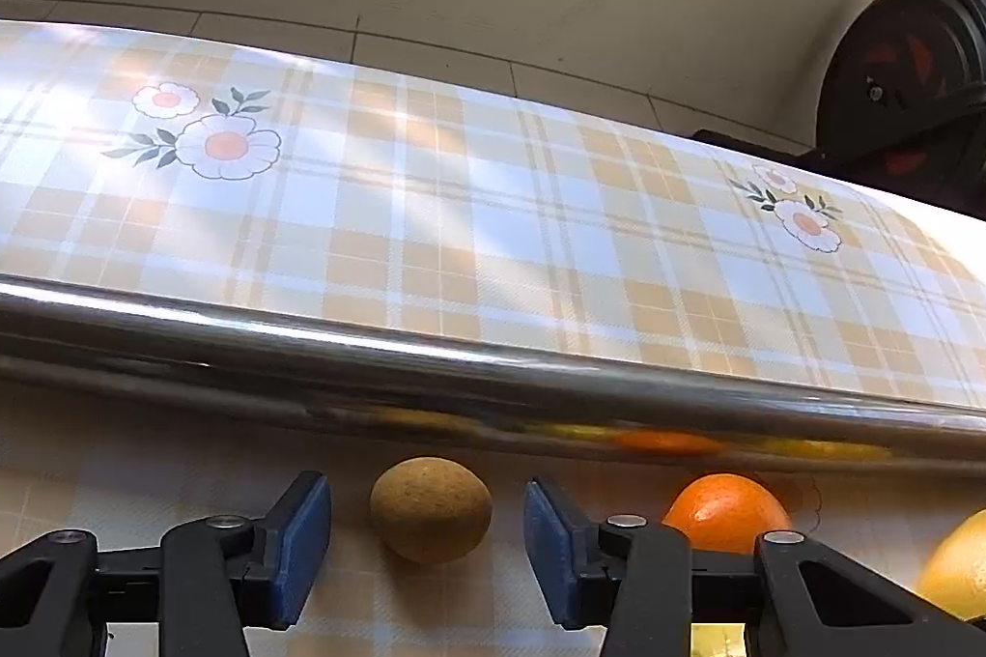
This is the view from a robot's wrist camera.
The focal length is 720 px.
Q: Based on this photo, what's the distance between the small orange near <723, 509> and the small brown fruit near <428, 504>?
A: Around 2.9 inches.
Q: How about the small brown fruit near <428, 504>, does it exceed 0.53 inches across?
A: Yes.
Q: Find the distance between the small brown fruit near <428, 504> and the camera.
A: Around 6.3 inches.
